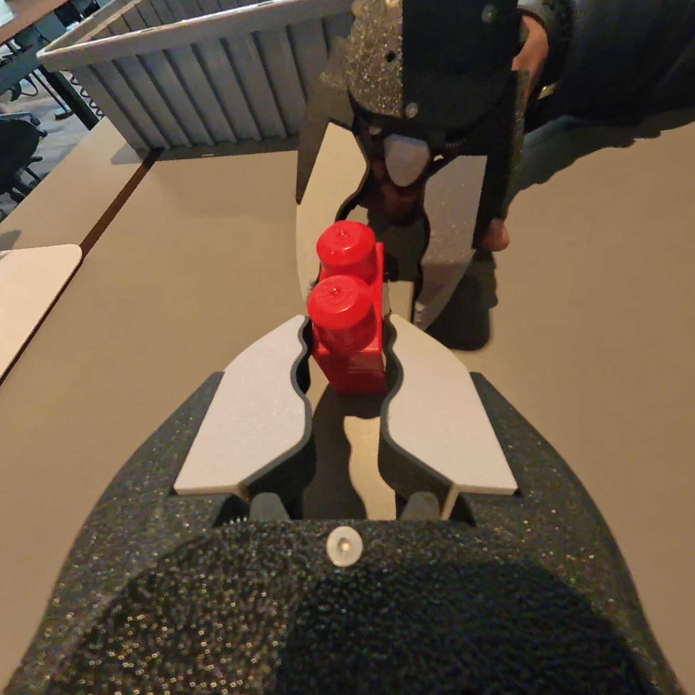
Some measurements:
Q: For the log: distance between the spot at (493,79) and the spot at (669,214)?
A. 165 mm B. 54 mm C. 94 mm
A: A. 165 mm
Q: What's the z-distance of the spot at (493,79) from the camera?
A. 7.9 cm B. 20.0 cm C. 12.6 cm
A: C. 12.6 cm
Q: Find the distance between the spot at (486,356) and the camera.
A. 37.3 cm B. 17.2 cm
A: B. 17.2 cm
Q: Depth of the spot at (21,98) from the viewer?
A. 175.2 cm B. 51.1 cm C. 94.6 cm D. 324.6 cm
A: D. 324.6 cm
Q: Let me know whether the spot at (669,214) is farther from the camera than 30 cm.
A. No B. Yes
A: A. No
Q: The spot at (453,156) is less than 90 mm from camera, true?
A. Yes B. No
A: B. No
